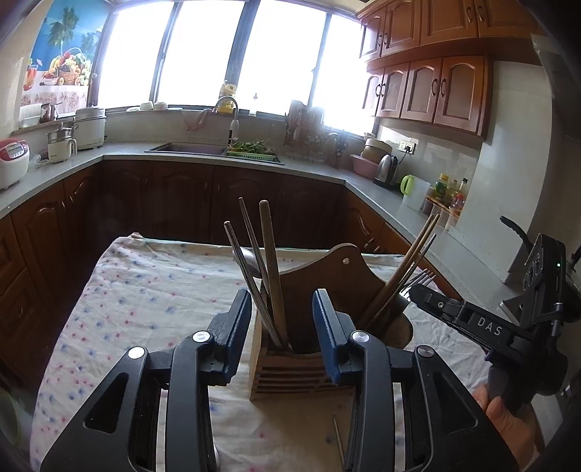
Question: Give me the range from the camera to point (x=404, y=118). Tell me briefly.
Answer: Estimated at 1027 mm.

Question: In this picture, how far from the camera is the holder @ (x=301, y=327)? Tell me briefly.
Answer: Roughly 220 mm from the viewpoint.

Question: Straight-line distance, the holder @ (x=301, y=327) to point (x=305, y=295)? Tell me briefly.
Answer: It's about 40 mm.

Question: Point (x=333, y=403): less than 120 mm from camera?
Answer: No.

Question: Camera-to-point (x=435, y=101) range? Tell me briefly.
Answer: That's 748 mm.

